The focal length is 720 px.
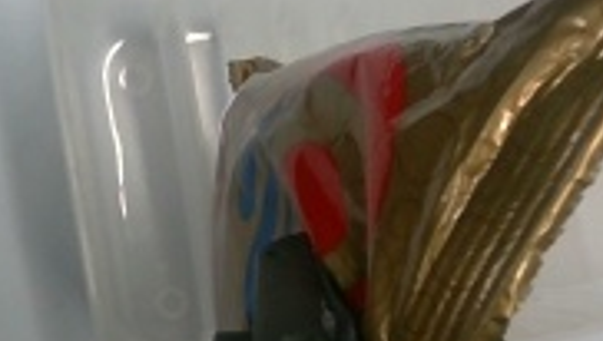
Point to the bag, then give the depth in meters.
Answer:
[448,167], 0.072 meters

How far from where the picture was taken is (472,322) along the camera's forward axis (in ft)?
0.234

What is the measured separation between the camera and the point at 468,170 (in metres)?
0.072

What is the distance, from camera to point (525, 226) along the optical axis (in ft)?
0.231

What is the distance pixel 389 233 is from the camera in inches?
2.99

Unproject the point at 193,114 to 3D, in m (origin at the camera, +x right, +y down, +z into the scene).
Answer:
(-0.042, -0.022, 0.287)

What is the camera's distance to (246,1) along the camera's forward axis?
0.901ft

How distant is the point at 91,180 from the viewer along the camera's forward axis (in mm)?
273

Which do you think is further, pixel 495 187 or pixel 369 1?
pixel 369 1

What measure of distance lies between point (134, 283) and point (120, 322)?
16 mm

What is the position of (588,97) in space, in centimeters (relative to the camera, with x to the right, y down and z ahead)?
(2.7, -0.7, 7.1)

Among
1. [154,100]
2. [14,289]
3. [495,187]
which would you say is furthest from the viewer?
[154,100]

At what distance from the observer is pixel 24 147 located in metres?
0.268

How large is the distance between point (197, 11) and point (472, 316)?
0.226m

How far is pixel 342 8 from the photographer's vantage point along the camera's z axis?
0.291m

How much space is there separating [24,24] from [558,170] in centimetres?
24.9

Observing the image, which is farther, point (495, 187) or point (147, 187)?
point (147, 187)

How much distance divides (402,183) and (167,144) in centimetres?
21.6
